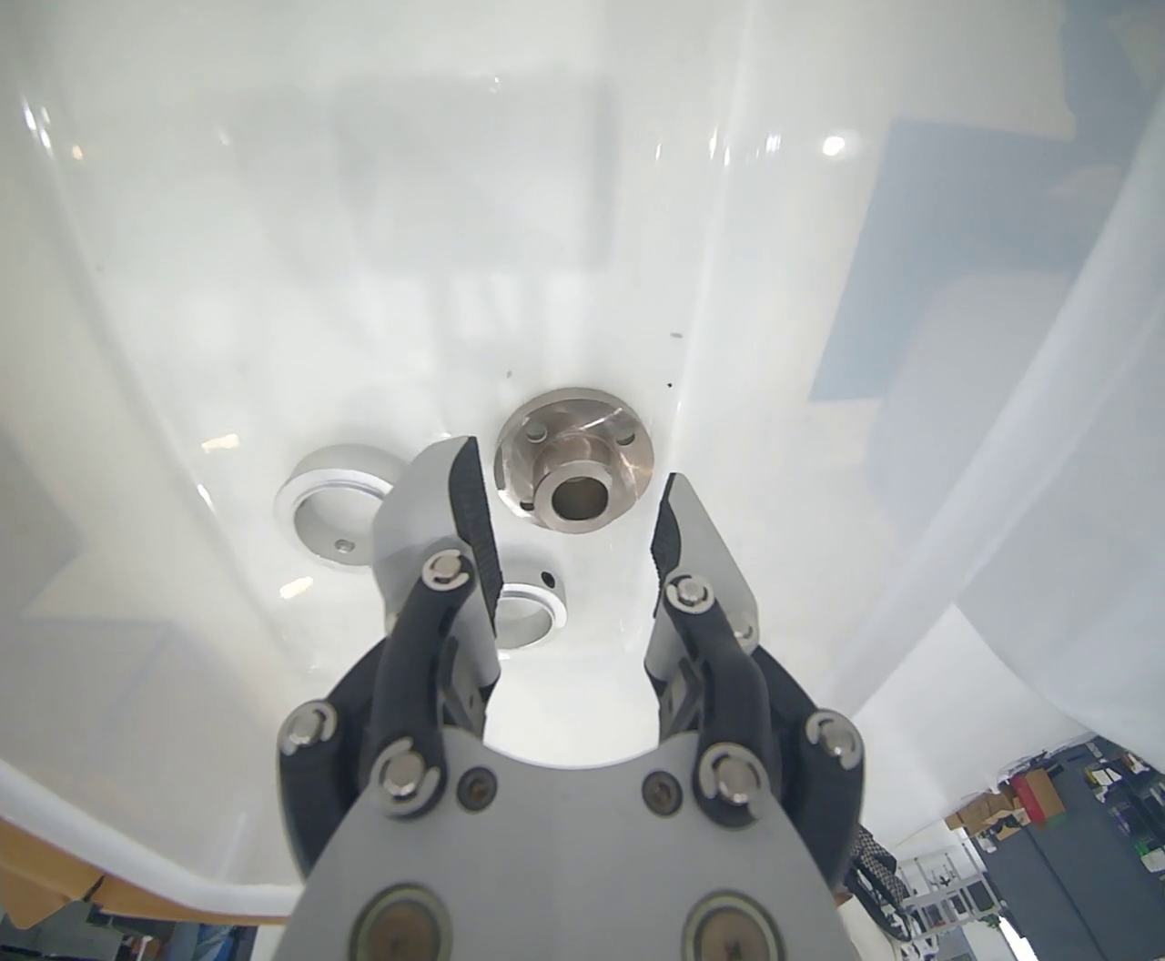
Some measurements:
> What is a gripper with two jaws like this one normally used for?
It is normally used for grasping, picking up and moving objects.
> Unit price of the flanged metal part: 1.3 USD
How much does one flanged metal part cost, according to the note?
One flanged metal part costs 1.3 USD.
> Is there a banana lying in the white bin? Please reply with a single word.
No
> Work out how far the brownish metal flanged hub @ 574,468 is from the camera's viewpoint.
13.0 centimeters.
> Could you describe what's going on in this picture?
A two-fingered gripper with grey and black parts reaches into a glossy white bin. A flanged metal piece and two pale rings lie on the bottom, and a cluttered room shows at the lower corners.
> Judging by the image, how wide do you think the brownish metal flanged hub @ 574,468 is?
5.3 centimeters.
